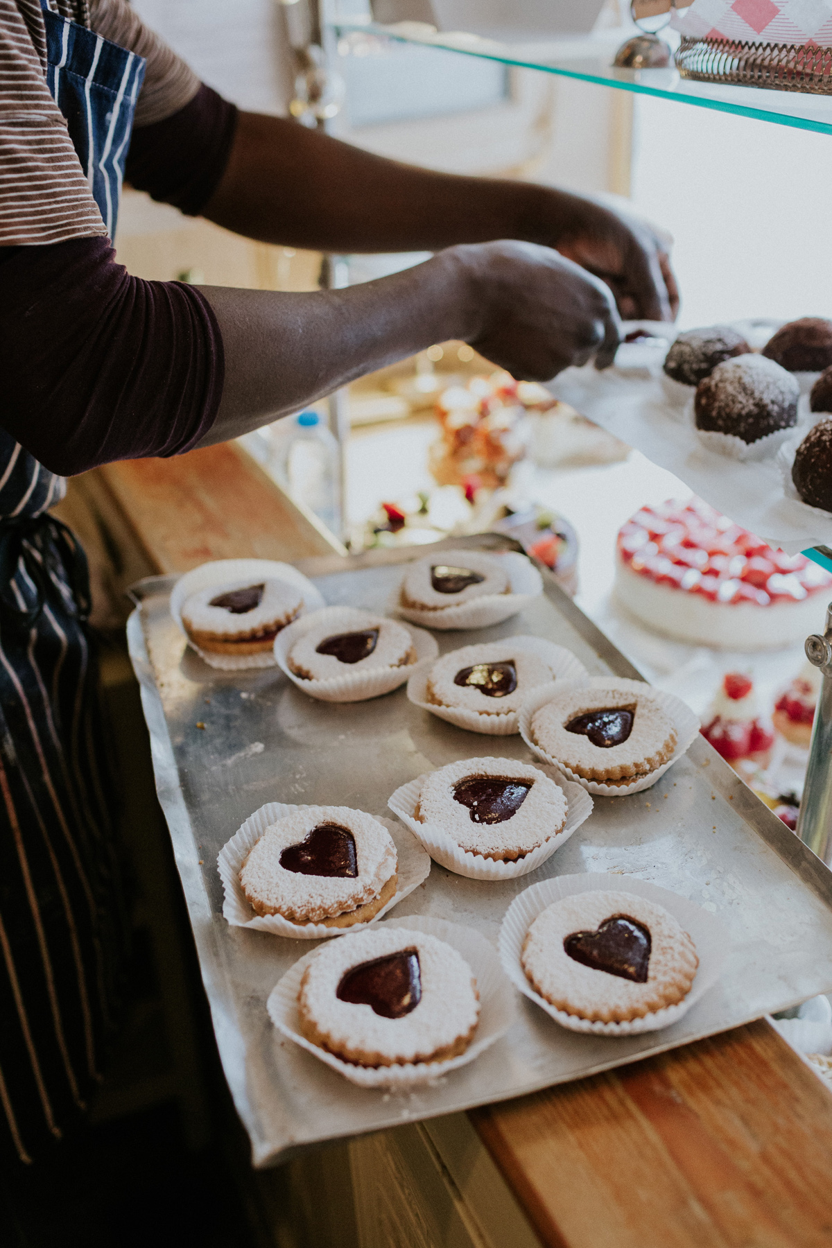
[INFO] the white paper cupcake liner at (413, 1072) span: 10.0 centimetres
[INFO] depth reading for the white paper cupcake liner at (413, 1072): 62.1 centimetres
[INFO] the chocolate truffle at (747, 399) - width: 5.5 centimetres
